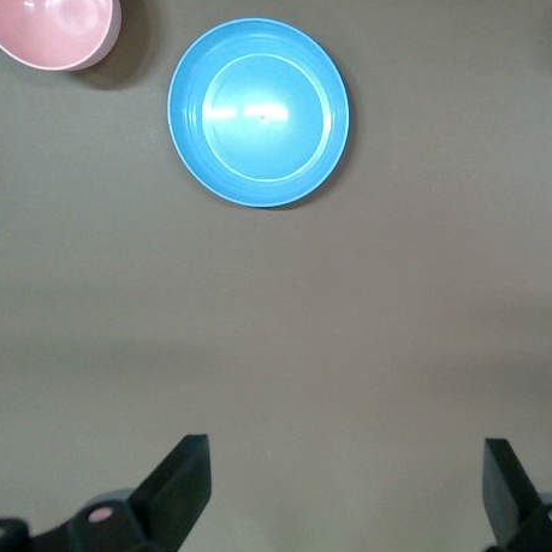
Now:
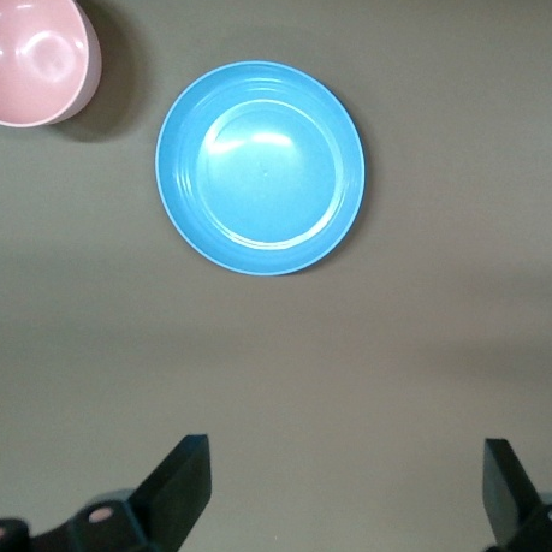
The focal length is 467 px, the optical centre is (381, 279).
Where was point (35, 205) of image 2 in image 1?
[57, 145]
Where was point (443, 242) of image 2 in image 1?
[416, 181]
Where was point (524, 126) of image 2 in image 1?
[486, 81]
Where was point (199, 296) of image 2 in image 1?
[202, 229]
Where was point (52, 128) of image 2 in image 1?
[74, 75]
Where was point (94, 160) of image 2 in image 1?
[111, 106]
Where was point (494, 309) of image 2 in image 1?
[461, 241]
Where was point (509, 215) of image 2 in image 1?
[473, 158]
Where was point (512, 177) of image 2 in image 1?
[476, 124]
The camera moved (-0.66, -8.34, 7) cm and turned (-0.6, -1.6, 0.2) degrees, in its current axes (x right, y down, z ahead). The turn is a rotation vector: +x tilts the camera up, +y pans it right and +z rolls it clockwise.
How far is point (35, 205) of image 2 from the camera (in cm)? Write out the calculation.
In image 1: (57, 145)
Lens distortion: small
With the camera's turn undone = (57, 145) rotated by (0.6, 1.6, -0.2) degrees = (75, 143)
Shift in y = 143 - 205 = -62 px
Pixels from centre = 143 - 279 = -136 px
Depth = (focal length * move down - pixels from centre * move ahead) / shift = (467 * (-8.34) - (-136) * 7) / (-62) = (-3894.78 - (-952)) / (-62) = -2942.78 / (-62) = 47.5 cm
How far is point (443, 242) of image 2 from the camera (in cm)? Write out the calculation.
In image 1: (416, 181)
Lens distortion: small
With the camera's turn undone = (416, 181) rotated by (0.6, 1.6, -0.2) degrees = (429, 175)
Shift in y = 175 - 242 = -67 px
Pixels from centre = 175 - 279 = -104 px
Depth = (focal length * move down - pixels from centre * move ahead) / shift = (467 * (-8.34) - (-104) * 7) / (-67) = (-3894.78 - (-728)) / (-67) = -3166.78 / (-67) = 47.3 cm
